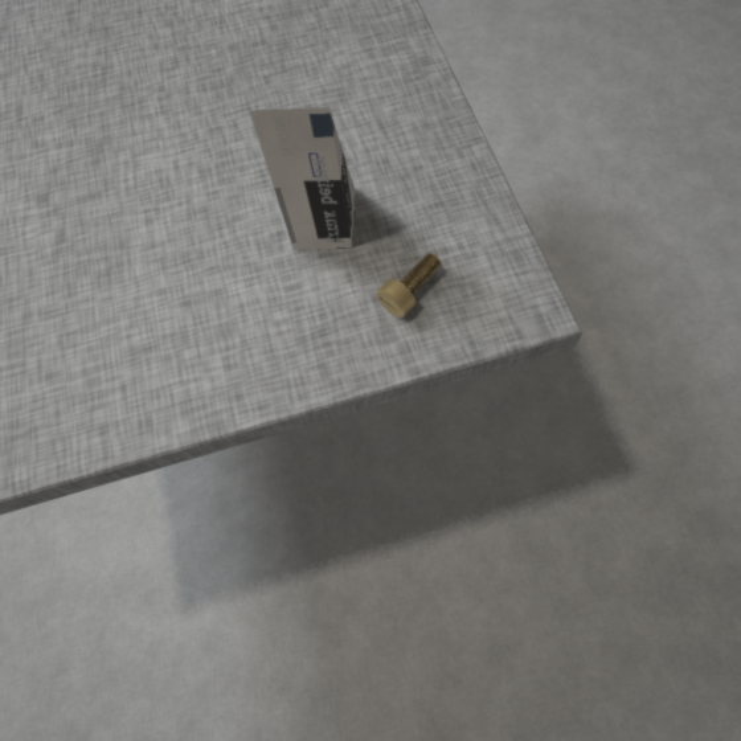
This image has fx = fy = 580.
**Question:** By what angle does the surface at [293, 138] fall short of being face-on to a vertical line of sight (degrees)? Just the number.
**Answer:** 90

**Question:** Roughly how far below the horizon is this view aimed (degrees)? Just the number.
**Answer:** 66

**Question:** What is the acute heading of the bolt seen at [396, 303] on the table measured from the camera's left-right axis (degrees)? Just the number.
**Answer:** 47

